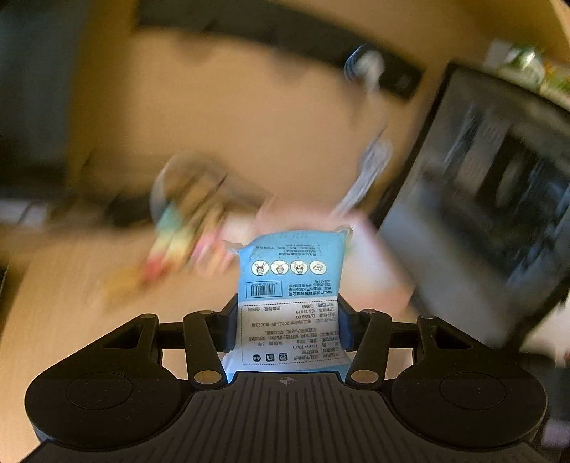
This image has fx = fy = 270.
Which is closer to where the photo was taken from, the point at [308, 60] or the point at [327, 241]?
The point at [327, 241]
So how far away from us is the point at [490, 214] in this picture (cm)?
Around 30 centimeters
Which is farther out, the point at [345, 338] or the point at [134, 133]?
The point at [134, 133]
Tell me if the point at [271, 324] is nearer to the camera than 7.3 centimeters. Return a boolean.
False
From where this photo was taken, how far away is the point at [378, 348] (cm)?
Around 7 centimeters
